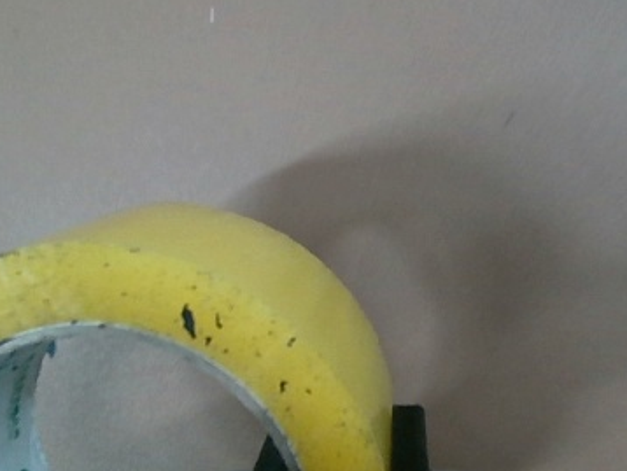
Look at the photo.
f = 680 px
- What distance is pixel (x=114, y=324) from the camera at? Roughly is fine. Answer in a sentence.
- Relative to the camera, pixel (x=114, y=324) sits at a depth of 13 cm.
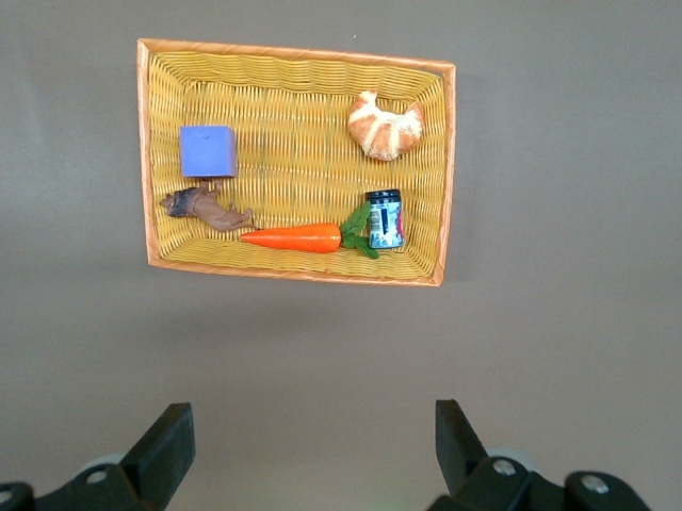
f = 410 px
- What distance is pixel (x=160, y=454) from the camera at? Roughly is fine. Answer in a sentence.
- Relative to the camera, pixel (x=160, y=454) sits at a depth of 12 cm.
